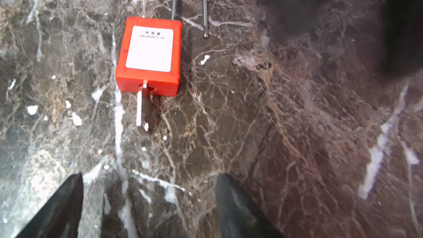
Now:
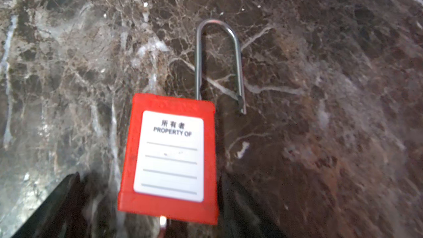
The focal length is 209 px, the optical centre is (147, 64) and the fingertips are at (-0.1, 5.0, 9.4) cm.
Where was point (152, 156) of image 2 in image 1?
[138, 50]
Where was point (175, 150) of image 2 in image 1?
[153, 46]
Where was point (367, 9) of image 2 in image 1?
out of view
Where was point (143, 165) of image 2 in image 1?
[132, 54]
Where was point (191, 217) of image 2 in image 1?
[162, 80]
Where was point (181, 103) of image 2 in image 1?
[158, 21]
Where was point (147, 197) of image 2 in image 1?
[134, 70]
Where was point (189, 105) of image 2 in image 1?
[164, 22]
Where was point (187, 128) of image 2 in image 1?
[162, 35]
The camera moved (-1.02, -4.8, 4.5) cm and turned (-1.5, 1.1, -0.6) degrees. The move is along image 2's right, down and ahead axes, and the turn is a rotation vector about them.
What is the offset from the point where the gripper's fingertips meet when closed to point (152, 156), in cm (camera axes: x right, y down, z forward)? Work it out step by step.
Same point in image 1: (138, 50)
Lens distortion: small
Without the rotation = (138, 50) rotated by (1.5, -1.1, 0.6) degrees = (134, 44)
Parallax in y = 44 - 156 = -112 px
Pixels from centre = 44 - 64 = -20 px
Depth = (focal length · move down - pixels from centre · move ahead) / parallax = (209 · (-4.8) - (-20) · 4.5) / (-112) = (-1003.2 - (-90)) / (-112) = -913.2 / (-112) = 8.2 cm
Right of the camera ≈ 0.2 cm
Down from the camera ≈ 3.3 cm
From the fingertips = (right, down, depth) - fingertips = (0.2, 3.3, 8.2) - (-0.1, 5.0, 9.4) = (0.3, -1.7, -1.2) cm
Between the fingers? no
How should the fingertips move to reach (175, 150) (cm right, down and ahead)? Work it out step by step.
Same point in image 1: (153, 46)
Lens distortion: small
Without the rotation = (153, 46) rotated by (1.5, -1.1, 0.6) degrees = (149, 41)
Parallax in y = 41 - 150 = -109 px
Pixels from centre = 41 - 64 = -23 px
Depth = (focal length · move down - pixels from centre · move ahead) / parallax = (209 · (-4.8) - (-23) · 4.5) / (-109) = (-1003.2 - (-103.5)) / (-109) = -899.7 / (-109) = 8.3 cm
Right of the camera ≈ 1.1 cm
Down from the camera ≈ 3.1 cm
From the fingertips = (right, down, depth) - fingertips = (1.1, 3.1, 8.3) - (-0.1, 5.0, 9.4) = (1.2, -1.9, -1.1) cm
Between the fingers? no
